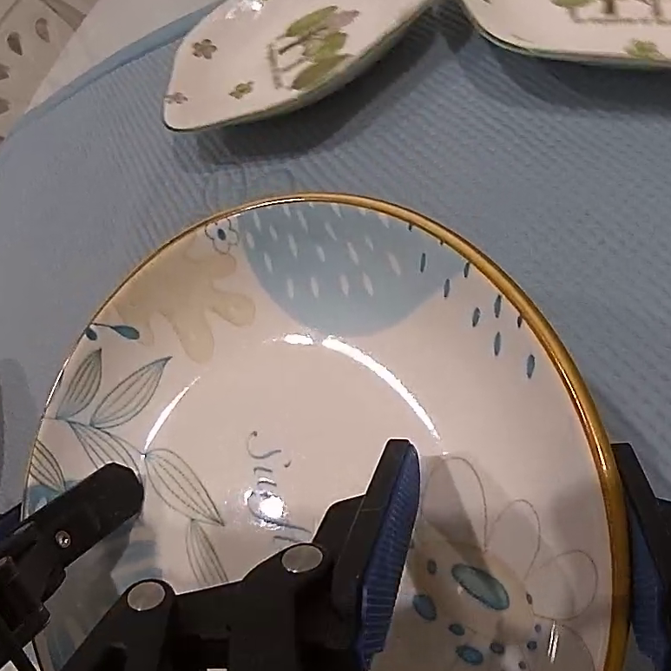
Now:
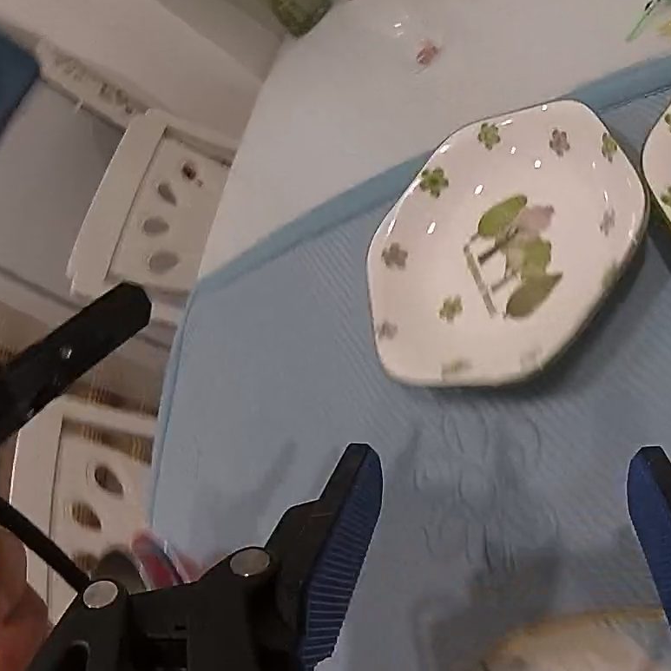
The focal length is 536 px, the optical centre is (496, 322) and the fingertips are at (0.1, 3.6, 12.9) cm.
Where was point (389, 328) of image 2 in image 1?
[179, 97]
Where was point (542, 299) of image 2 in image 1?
[325, 73]
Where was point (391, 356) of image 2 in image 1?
[172, 114]
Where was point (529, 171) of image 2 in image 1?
out of view
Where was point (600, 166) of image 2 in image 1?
out of view
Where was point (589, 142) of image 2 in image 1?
out of view
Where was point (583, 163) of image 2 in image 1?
out of view
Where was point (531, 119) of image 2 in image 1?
out of view
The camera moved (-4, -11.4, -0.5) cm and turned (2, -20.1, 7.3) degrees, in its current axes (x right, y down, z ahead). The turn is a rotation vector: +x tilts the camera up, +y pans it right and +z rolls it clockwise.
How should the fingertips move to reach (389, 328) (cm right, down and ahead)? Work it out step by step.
Same point in image 1: (179, 97)
Lens distortion: too large to triangulate
Estimated depth ≈ 33.0 cm
Right of the camera = (x − centre x) × depth / focal length = (389 − 496) × 33.0 / 536 = -6.6 cm
Down from the camera = (y − centre y) × depth / focal length = (328 − 322) × 33.0 / 536 = 0.4 cm
From the fingertips = (right, down, depth) − fingertips = (-6.6, 0.4, 33.0) − (0.1, 3.6, 12.9) = (-6.7, -3.2, 20.1) cm
Would closing now pinch that exact spot? no
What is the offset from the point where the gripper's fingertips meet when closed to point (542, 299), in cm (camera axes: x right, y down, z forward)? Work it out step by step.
Same point in image 1: (325, 73)
Lens distortion: too large to triangulate
Estimated depth ≈ 30.4 cm
Right of the camera = (x − centre x) × depth / focal length = (542 − 496) × 30.4 / 536 = 2.6 cm
Down from the camera = (y − centre y) × depth / focal length = (299 − 322) × 30.4 / 536 = -1.3 cm
From the fingertips = (right, down, depth) − fingertips = (2.6, -1.3, 30.4) − (0.1, 3.6, 12.9) = (2.5, -4.9, 17.5) cm
Would closing now pinch that exact spot? no
